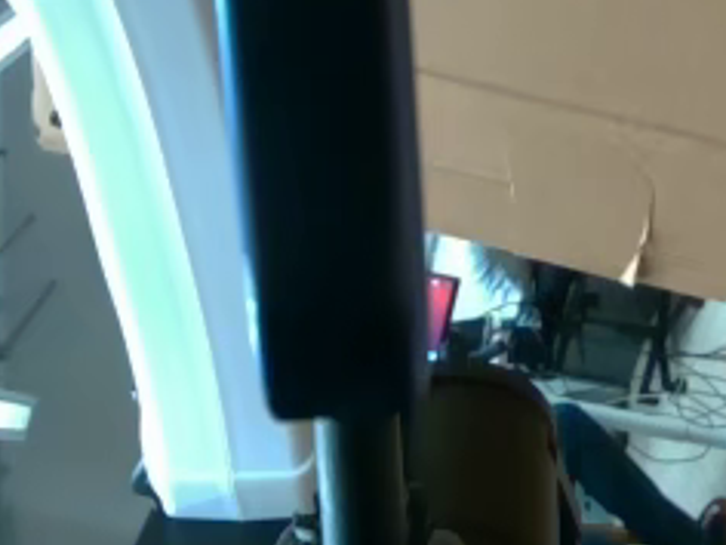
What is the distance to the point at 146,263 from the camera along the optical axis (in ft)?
0.88

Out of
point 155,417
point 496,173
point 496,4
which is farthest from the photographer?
point 496,173

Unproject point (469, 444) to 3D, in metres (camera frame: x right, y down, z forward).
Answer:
(0.035, 0.055, 0.326)

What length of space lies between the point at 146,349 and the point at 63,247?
450.2 cm

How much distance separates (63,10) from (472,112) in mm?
613

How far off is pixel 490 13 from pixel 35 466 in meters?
4.67

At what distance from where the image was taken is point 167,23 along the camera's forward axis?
0.23 meters

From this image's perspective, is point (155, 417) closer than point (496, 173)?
Yes

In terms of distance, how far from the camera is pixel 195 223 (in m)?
0.26

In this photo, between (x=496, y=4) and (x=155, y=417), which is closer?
(x=155, y=417)

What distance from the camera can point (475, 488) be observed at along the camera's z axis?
1.021 feet

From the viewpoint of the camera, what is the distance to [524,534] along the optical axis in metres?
0.30

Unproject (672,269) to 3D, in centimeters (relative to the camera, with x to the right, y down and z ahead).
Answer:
(27.3, -0.3, 87.2)

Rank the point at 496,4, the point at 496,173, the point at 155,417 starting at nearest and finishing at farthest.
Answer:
the point at 155,417, the point at 496,4, the point at 496,173

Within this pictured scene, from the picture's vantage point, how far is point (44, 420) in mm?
4904

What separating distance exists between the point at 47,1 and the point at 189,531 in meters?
0.16

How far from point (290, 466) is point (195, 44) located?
12.3cm

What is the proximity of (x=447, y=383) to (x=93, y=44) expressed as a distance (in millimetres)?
177

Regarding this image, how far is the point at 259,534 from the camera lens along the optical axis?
296 mm

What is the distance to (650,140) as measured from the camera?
0.81 m

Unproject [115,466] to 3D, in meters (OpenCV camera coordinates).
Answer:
(-1.191, 0.930, 4.938)

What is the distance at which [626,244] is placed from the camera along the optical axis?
866mm
